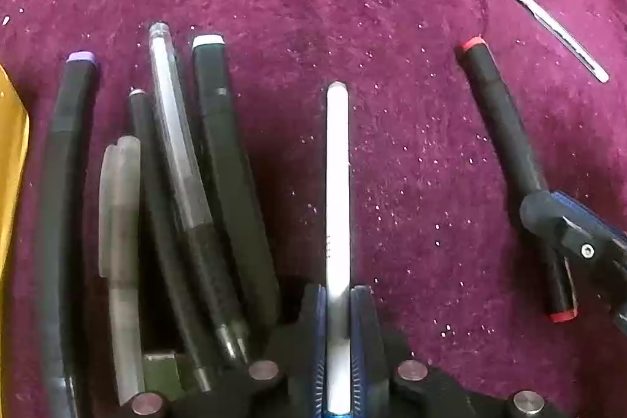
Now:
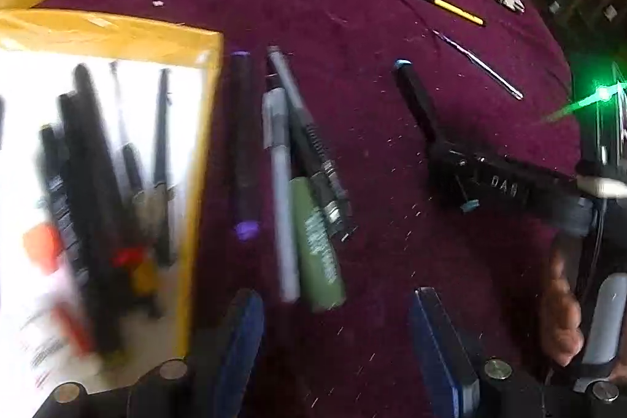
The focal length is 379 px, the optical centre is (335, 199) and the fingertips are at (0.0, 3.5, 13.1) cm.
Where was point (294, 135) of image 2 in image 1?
[156, 251]
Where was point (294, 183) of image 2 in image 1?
[149, 365]
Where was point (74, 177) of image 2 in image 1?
out of view
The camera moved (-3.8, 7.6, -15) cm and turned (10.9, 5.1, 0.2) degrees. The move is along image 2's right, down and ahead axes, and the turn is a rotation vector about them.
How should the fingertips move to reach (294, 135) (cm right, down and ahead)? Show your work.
Match in image 1: (156, 251)
Lens distortion: noticeable, but triangulation still works here
Corrected for the turn = (156, 251) rotated by (-10.9, -5.1, -0.2) degrees = (103, 333)
Disparity in y = 333 - 135 = 198 px
Pixels from centre = 333 - 199 = 134 px
Depth = (focal length * move down - pixels from centre * move ahead) / disparity = (379 * 7.6 - 134 * (-15)) / 198 = (2880.4 - (-2010)) / 198 = 4890.4 / 198 = 24.7 cm
Right of the camera = (x - centre x) * depth / focal length = (294 - 335) * 24.7 / 379 = -2.7 cm
Down from the camera = (y - centre y) * depth / focal length = (135 - 199) * 24.7 / 379 = -4.2 cm
From the fingertips = (right, down, depth) - fingertips = (-2.7, -4.2, 24.7) - (0.0, 3.5, 13.1) = (-2.7, -7.7, 11.6) cm
Would closing now pinch that exact spot? no
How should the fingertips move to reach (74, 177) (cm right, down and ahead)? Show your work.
Match in image 1: out of view, so can't triangulate
Depth ≈ 16.6 cm
Right of the camera ≈ -13.8 cm
Down from the camera ≈ -1.2 cm
From the fingertips = (right, down, depth) - fingertips = (-13.8, -1.2, 16.6) - (0.0, 3.5, 13.1) = (-13.8, -4.7, 3.5) cm
Would closing now pinch that exact spot? no
